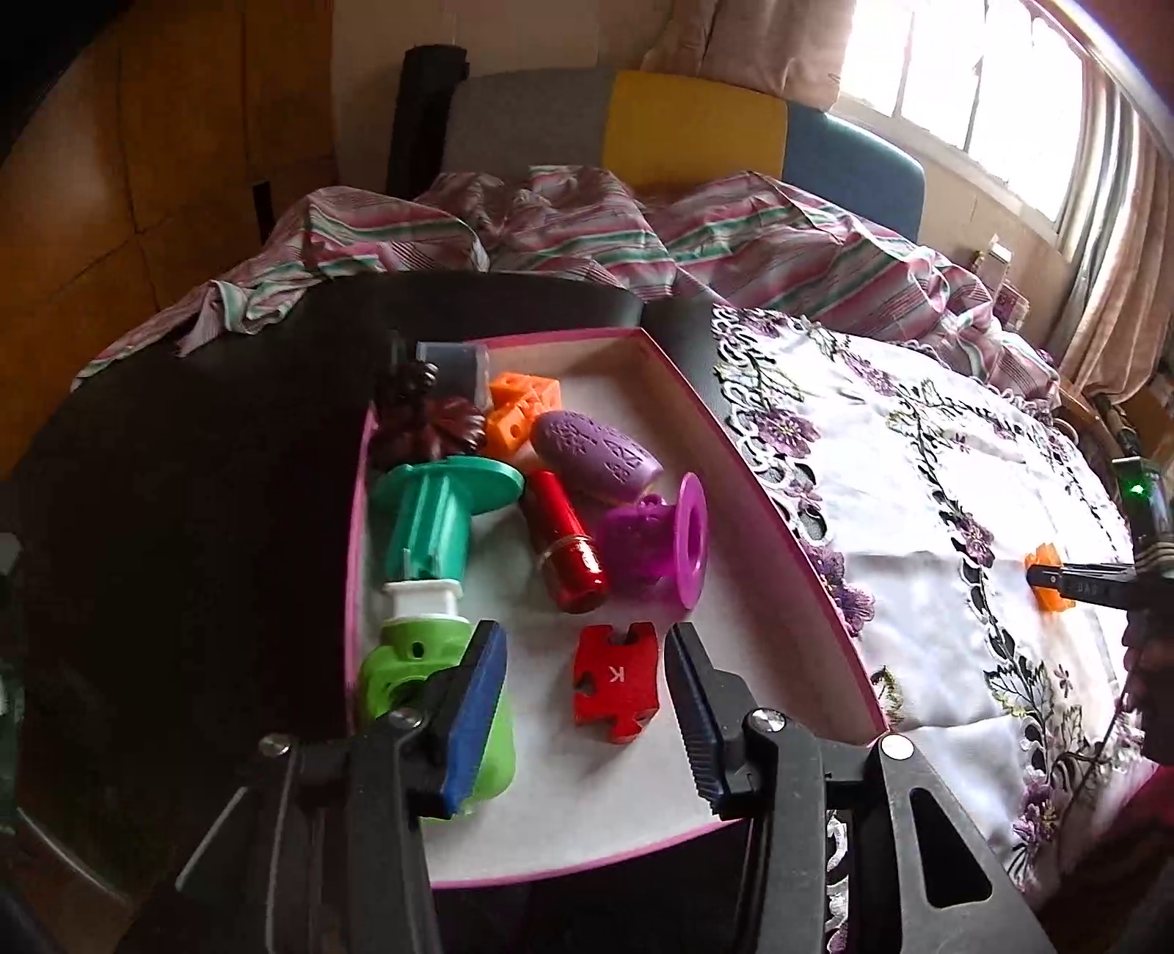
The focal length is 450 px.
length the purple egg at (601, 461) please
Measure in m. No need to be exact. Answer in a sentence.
Tip to tip, the purple egg at (601, 461) measures about 0.07 m.
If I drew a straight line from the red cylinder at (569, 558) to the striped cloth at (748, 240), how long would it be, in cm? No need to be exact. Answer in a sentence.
As the crow flies, the red cylinder at (569, 558) to the striped cloth at (748, 240) is 66 cm.
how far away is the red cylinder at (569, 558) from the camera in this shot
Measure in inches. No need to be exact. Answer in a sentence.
In this image, the depth of the red cylinder at (569, 558) is roughly 7 in.
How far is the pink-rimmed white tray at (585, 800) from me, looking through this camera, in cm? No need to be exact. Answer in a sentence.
The distance between the lens and the pink-rimmed white tray at (585, 800) is 14 cm.
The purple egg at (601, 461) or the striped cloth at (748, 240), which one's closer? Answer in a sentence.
Between the striped cloth at (748, 240) and the purple egg at (601, 461), the one that comes first in depth is the purple egg.
